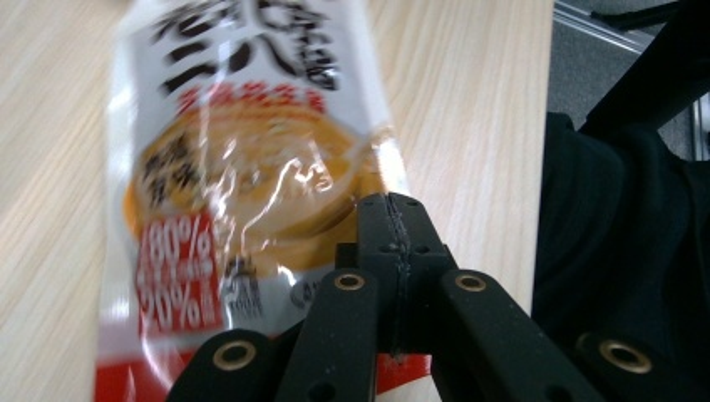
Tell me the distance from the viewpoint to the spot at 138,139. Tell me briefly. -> Around 108 mm.
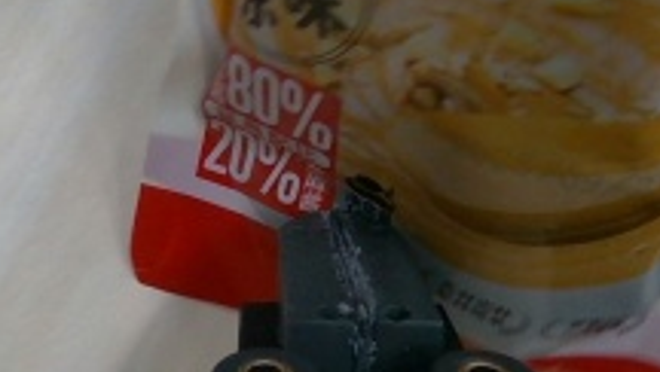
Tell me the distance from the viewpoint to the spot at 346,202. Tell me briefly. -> Around 98 mm.
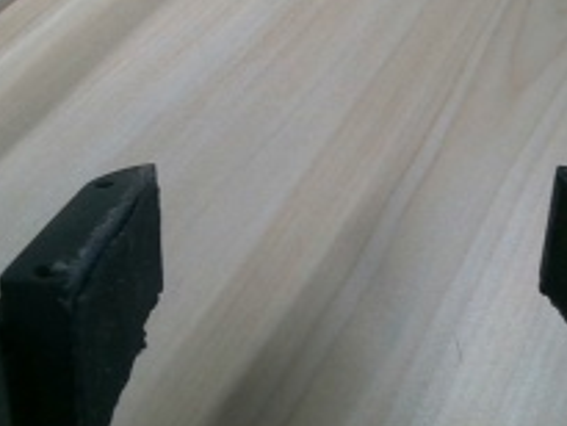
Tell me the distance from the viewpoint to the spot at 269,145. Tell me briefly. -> Around 158 mm.
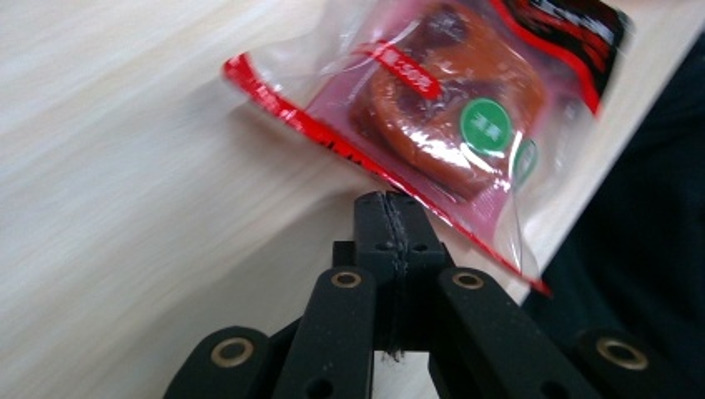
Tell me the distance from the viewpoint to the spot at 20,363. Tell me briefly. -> Around 91 mm.
